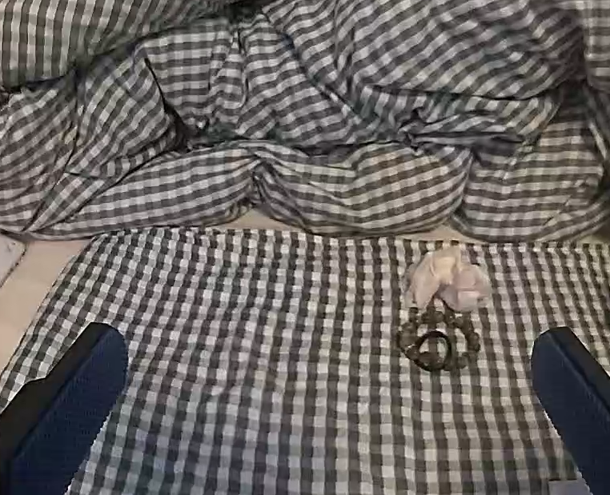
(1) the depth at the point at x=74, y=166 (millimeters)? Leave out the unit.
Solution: 532
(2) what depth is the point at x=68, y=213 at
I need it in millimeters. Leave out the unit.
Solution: 550
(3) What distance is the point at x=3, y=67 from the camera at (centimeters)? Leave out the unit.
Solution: 40.7
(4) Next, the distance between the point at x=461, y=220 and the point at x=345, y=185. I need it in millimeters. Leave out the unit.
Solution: 153
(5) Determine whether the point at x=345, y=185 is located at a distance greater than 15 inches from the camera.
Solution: Yes
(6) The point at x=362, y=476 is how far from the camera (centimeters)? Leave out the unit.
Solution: 35.7
